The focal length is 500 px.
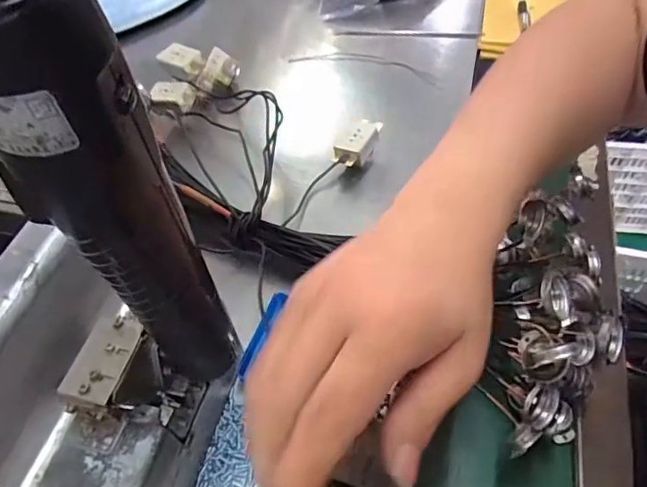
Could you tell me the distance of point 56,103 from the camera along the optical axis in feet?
0.380

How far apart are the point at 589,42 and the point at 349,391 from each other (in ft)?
0.964

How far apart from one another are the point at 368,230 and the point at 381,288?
1.473 ft

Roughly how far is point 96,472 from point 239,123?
389mm

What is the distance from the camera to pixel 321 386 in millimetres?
169

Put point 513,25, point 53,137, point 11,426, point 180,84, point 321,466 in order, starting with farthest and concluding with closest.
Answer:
1. point 513,25
2. point 180,84
3. point 11,426
4. point 321,466
5. point 53,137

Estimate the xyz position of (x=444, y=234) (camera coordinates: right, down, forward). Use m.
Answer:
(0.055, -0.004, 0.224)

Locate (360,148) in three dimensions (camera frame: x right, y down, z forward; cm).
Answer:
(3.2, -8.2, 43.7)

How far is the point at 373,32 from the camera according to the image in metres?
0.622

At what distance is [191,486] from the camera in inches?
11.62

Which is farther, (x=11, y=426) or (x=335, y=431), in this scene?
(x=11, y=426)

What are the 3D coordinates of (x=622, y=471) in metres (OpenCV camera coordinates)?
(0.192, 0.147, 0.305)

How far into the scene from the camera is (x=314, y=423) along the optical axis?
16.4cm

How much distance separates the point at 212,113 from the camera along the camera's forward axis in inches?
20.77

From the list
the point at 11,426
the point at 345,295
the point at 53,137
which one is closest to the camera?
the point at 53,137

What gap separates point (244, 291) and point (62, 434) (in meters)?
0.203

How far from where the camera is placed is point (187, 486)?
0.294 m

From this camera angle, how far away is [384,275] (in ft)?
0.626

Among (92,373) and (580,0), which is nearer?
(92,373)

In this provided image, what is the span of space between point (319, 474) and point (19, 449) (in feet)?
0.507

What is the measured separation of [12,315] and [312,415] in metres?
0.141

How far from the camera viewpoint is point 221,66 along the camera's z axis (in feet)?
1.726
